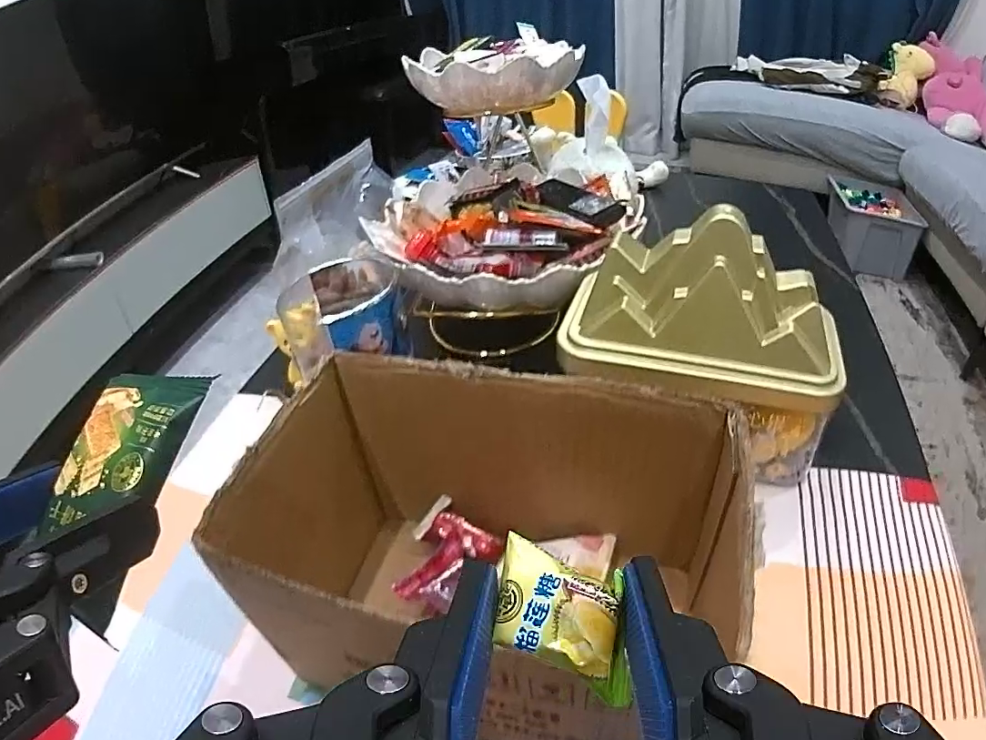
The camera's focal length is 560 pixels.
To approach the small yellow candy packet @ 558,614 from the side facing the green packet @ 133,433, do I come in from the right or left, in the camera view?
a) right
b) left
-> b
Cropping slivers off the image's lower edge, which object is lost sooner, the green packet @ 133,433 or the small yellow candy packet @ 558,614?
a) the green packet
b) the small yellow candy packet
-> b
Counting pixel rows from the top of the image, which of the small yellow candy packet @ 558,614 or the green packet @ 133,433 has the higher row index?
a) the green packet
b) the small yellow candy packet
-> b
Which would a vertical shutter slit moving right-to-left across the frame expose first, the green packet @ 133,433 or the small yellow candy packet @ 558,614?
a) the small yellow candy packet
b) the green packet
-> a
